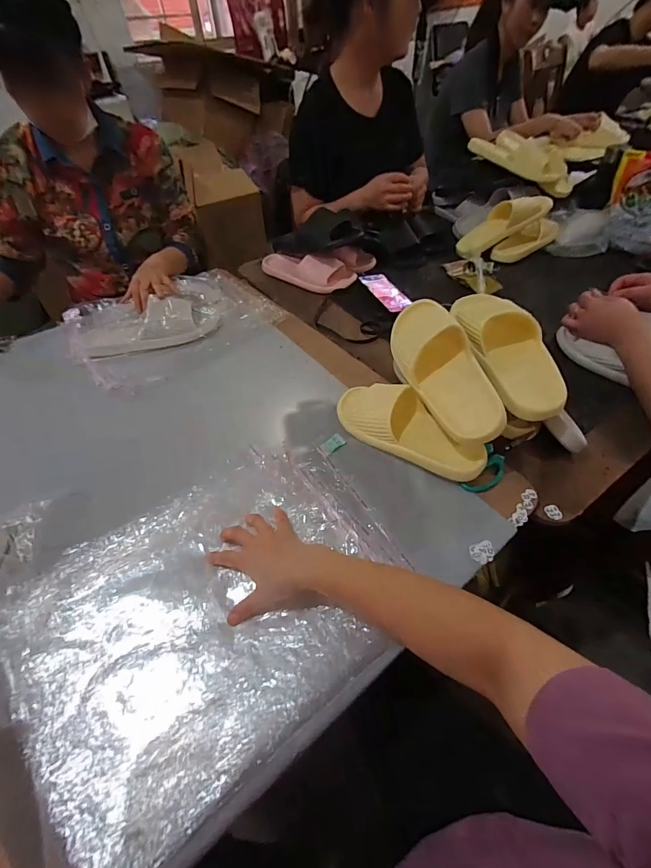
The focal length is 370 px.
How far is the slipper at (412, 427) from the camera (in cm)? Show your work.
Edges: (340, 398), (486, 462)
Physical size parallel to the image plane ≈ 24.3 cm
Size in pixels = √((486 − 340)² + (462 − 398)²) = 159 px
Distance from the camera = focal length × physical size / size in pixels = 370 × 24.3 / 159 = 56.5 cm
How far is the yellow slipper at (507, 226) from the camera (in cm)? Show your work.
Edges: (456, 253), (548, 197)
Physical size parallel to the image plane ≈ 27.9 cm
Size in pixels = √((548 − 456)² + (253 − 197)²) = 108 px
Distance from the camera = focal length × physical size / size in pixels = 370 × 27.9 / 108 = 95.6 cm
